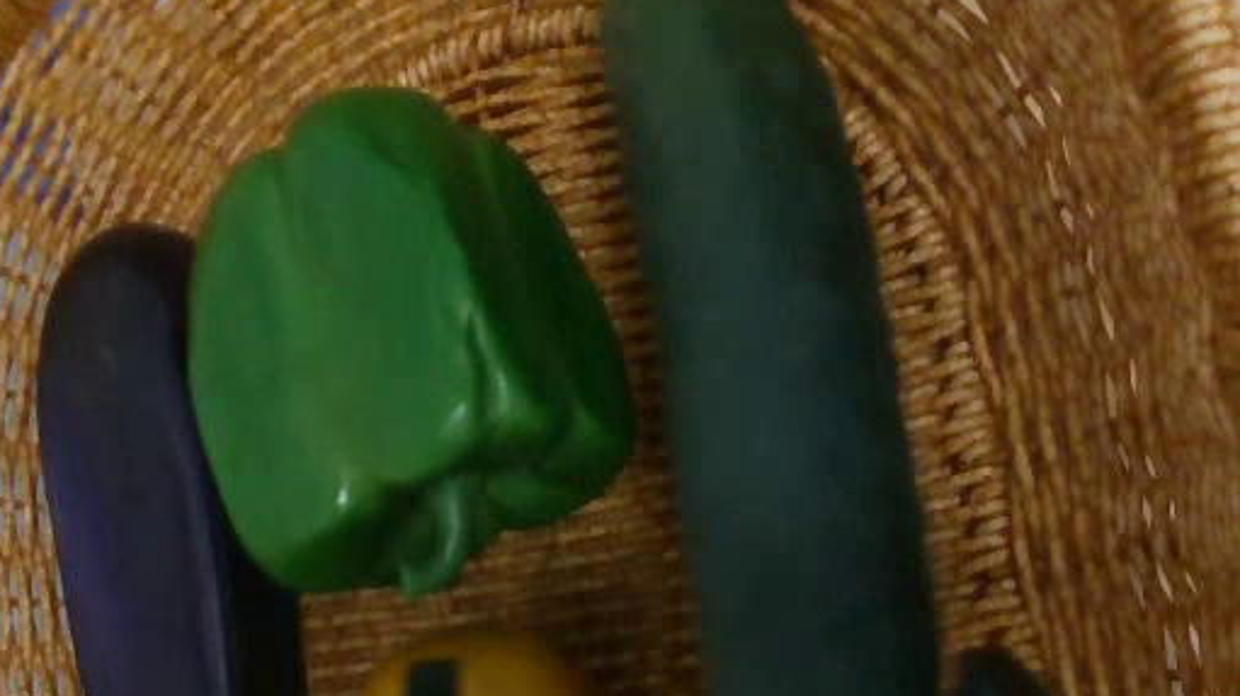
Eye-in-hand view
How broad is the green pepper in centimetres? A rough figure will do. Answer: To grasp the green pepper, the gripper must open about 7 centimetres.
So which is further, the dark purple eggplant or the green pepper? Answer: Ranking the dark purple eggplant and the green pepper by depth, the farther comes out as the dark purple eggplant.
